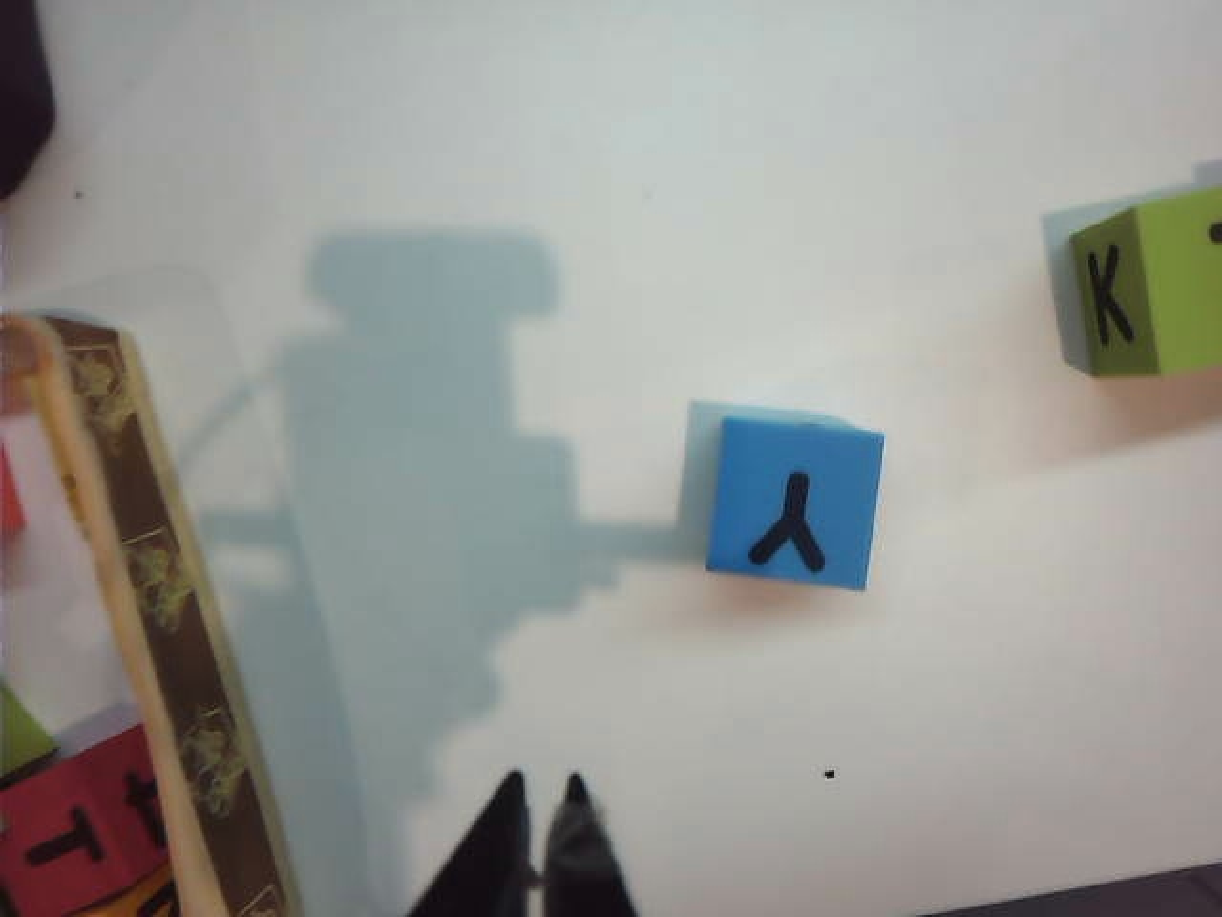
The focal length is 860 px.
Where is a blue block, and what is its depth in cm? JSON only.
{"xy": [799, 472], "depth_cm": 27.0}
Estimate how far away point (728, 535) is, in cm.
27.5
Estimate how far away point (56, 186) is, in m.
0.347
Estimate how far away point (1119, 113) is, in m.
0.295
